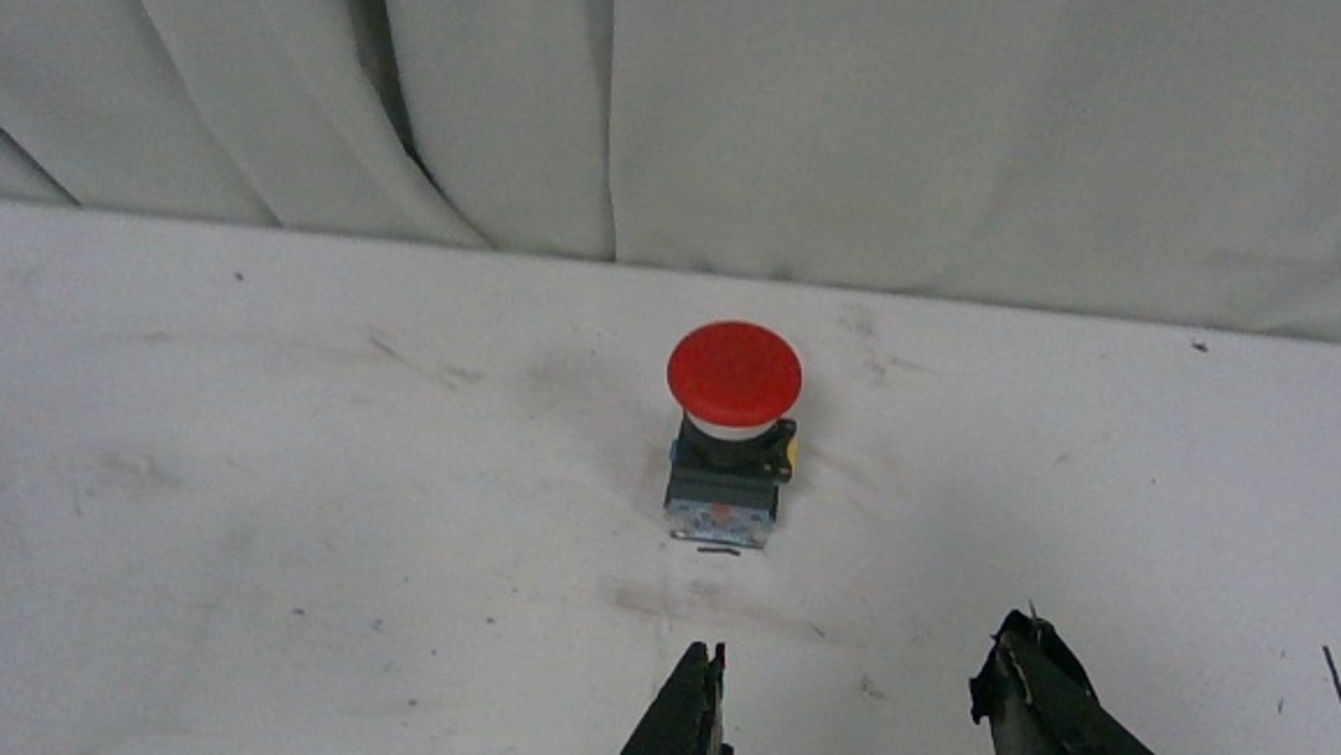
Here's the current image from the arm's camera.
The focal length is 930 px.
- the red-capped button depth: 26.1 cm.
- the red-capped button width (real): 3.7 cm.
